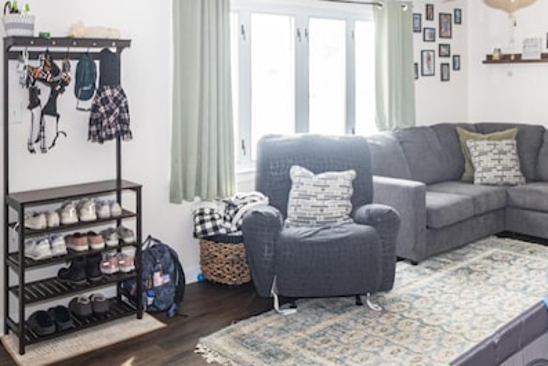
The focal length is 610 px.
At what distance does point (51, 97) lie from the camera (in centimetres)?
361

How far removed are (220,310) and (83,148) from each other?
51.7 inches

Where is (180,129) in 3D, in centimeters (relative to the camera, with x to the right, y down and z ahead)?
(-63, -36, 416)

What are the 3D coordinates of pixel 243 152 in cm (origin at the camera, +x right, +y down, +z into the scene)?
(-23, -23, 475)

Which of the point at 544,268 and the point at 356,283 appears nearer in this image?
the point at 356,283

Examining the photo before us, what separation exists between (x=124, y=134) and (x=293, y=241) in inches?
47.9

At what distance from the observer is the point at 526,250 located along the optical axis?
494cm

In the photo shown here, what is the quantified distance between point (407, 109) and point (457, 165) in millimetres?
713

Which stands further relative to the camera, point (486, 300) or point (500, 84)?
point (500, 84)

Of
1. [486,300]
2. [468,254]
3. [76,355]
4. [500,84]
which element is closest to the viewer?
[76,355]

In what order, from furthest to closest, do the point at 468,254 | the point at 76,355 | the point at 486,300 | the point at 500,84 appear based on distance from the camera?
the point at 500,84, the point at 468,254, the point at 486,300, the point at 76,355

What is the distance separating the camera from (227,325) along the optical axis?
365 centimetres

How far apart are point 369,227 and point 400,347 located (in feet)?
2.63

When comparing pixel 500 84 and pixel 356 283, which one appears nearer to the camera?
pixel 356 283

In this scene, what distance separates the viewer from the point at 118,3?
3.91m

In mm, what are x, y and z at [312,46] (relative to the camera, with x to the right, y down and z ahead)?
(323, -1138, 5086)

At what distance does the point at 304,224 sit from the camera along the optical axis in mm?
3980

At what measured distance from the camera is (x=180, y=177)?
4188mm

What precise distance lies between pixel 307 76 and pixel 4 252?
104 inches

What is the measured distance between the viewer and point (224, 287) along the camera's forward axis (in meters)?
4.29

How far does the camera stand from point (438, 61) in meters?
6.14

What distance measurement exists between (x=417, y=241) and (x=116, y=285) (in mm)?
2180

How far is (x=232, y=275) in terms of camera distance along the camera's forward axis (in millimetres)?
4250
